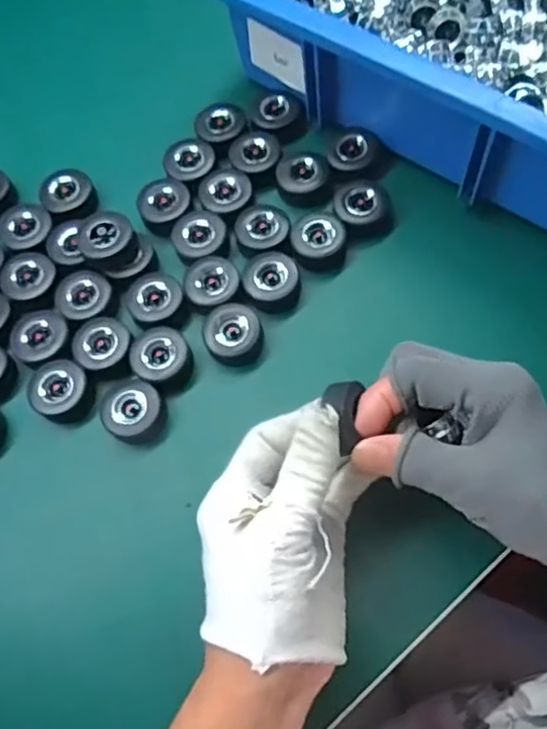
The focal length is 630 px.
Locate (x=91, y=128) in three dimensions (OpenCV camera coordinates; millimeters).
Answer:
(-153, -198, 543)

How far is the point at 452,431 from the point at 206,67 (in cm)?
40.2

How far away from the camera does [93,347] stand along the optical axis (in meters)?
0.404

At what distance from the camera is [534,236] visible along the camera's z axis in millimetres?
420

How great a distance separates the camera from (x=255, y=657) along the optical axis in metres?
0.263

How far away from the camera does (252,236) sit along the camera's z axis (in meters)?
0.428

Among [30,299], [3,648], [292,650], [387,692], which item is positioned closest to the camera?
[292,650]

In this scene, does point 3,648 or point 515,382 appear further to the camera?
point 3,648

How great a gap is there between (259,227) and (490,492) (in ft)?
0.765

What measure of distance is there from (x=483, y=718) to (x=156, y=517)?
0.880ft

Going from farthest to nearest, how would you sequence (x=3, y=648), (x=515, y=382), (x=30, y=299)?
(x=30, y=299)
(x=3, y=648)
(x=515, y=382)

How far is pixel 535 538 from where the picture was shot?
11.61 inches

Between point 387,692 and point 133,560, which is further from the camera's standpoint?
point 387,692

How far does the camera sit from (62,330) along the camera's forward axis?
41.0 cm

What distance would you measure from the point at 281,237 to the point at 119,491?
0.196m

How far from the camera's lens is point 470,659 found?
480mm

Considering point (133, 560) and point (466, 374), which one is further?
point (133, 560)

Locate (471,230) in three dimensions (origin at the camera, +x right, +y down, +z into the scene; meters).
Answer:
(0.139, -0.093, 0.440)

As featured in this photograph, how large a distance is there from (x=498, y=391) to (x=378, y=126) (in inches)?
9.28

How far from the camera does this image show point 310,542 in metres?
0.286

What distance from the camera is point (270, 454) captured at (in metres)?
0.324

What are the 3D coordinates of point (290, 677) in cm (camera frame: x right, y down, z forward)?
(0.8, 13.9, 27.2)

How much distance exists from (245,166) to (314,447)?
242 millimetres
